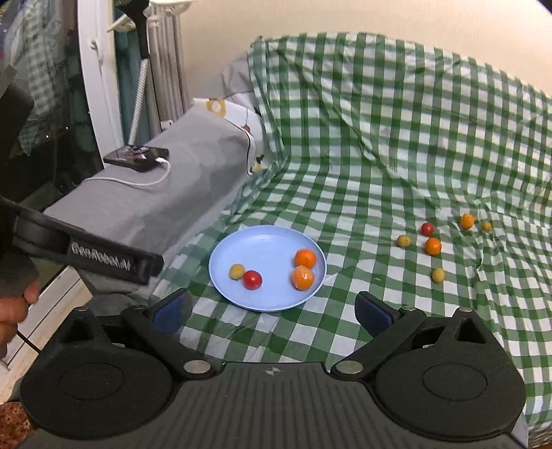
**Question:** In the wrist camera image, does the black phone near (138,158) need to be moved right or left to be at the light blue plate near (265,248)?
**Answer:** right

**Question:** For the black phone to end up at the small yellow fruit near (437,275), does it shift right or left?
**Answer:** right

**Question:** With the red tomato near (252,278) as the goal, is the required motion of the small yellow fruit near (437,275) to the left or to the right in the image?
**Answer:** left

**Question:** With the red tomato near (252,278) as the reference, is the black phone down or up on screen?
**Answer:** up

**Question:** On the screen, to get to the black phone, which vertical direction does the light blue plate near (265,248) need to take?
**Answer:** up

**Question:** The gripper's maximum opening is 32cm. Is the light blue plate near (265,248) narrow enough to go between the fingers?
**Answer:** yes

